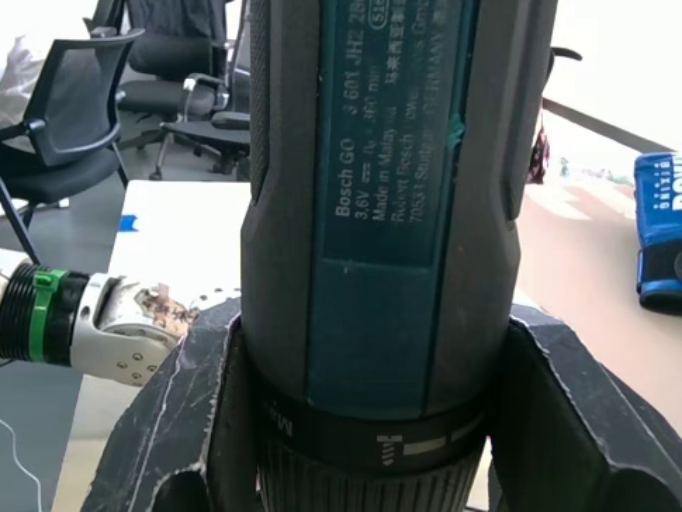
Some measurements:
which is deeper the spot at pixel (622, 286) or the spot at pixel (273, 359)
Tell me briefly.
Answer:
I think the spot at pixel (622, 286).
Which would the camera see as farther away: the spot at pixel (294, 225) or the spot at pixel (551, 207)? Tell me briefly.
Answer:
The spot at pixel (551, 207) is further.
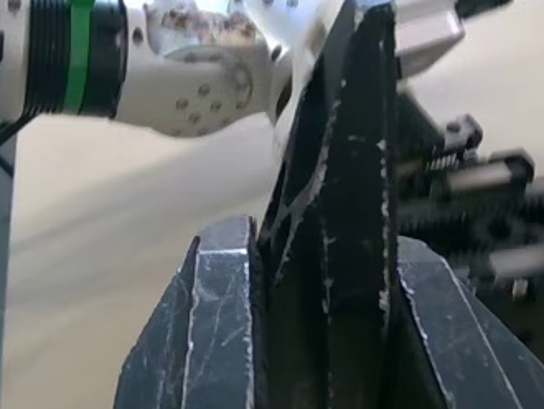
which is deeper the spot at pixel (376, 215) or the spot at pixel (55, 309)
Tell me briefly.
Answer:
I think the spot at pixel (55, 309).
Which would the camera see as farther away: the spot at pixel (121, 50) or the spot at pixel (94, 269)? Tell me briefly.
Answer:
The spot at pixel (94, 269) is further.
